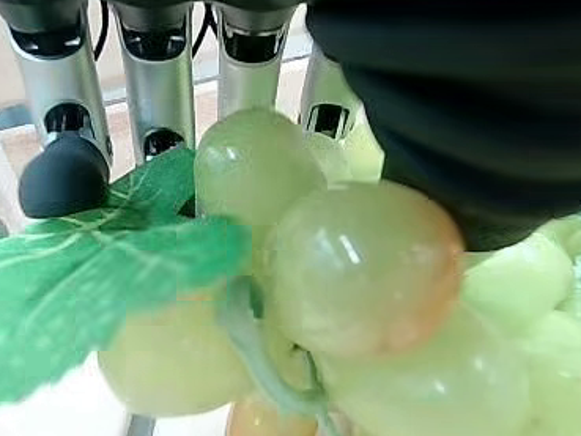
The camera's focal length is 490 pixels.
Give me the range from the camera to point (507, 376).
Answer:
approx. 8.1 centimetres
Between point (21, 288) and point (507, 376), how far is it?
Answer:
approx. 7.8 centimetres
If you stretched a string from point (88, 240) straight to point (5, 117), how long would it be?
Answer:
approx. 28.3 centimetres
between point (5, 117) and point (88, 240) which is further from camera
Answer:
point (5, 117)
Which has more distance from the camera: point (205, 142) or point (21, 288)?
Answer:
point (205, 142)
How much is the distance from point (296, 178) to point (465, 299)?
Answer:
approx. 4.0 centimetres
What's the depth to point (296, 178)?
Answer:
approx. 8.7 centimetres
